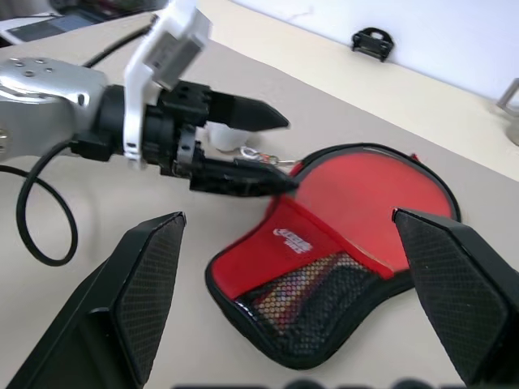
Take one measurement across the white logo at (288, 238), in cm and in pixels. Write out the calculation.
True span ≈ 3.6 cm
Edge pixels: (274, 229), (307, 251)
Apparent span = √((307 - 274)² + (251 - 229)²) = 40 px
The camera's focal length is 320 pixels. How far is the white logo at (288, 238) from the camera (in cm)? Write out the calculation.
Depth = focal length × true span / apparent span = 320 × 3.6 / 40 = 28.8 cm
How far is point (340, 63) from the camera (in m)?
0.599
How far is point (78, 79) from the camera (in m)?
0.222
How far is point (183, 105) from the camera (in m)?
0.219
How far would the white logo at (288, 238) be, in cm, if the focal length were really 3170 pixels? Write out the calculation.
Depth = focal length × true span / apparent span = 3170 × 3.6 / 40 = 285.3 cm
